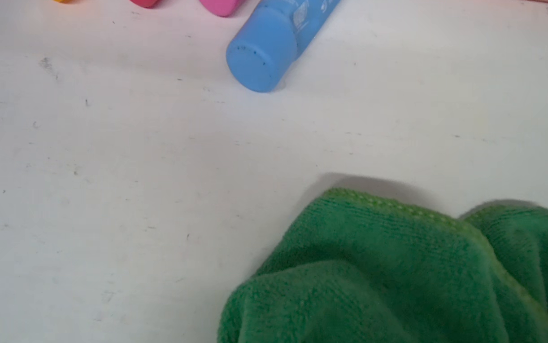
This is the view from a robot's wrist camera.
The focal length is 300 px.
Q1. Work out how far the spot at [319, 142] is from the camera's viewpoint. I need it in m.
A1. 0.144 meters.

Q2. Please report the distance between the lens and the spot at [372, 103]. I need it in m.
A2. 0.156 meters.

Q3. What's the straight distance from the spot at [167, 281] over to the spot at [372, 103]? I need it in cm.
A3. 12.3 centimeters.

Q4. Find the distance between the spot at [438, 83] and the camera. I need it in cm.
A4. 16.5 centimeters.

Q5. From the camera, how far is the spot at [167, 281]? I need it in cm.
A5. 11.5 centimeters.

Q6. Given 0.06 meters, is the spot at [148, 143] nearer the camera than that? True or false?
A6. False.

